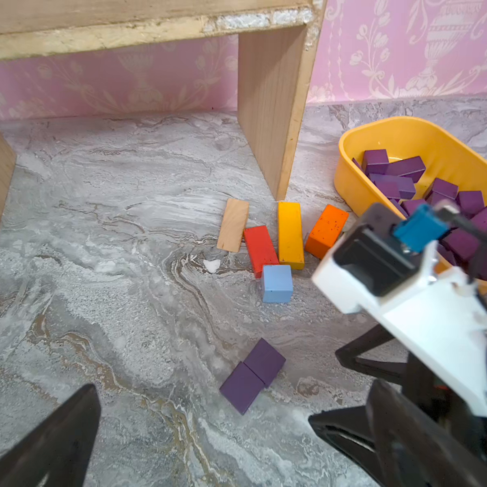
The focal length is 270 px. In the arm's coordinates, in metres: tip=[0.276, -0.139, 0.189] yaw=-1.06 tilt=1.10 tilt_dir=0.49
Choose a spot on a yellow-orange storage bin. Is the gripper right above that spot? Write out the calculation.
Yellow-orange storage bin: at (438, 147)
Where the gripper would land: (228, 429)
Offset right in the picture ≈ 0.293 m
Offset up in the picture ≈ 0.308 m
Picture right, in the arm's axes = (cos(yaw), sin(yaw)) = (cos(-1.06), sin(-1.06)) = (0.489, -0.872)
Picture up, in the arm's axes = (-sin(yaw), cos(yaw)) = (0.872, 0.489)
Move = offset right × picture right + offset up × picture up = 0.293 × (0.489, -0.872) + 0.308 × (0.872, 0.489) = (0.412, -0.105) m
New position = tip + move = (0.276, -0.139) + (0.412, -0.105) = (0.688, -0.244) m
Length of the move = √(0.412² + (-0.105)²) = 0.425 m
Lined up (within 0.02 m)? 0.425 ≥ 0.02, so no
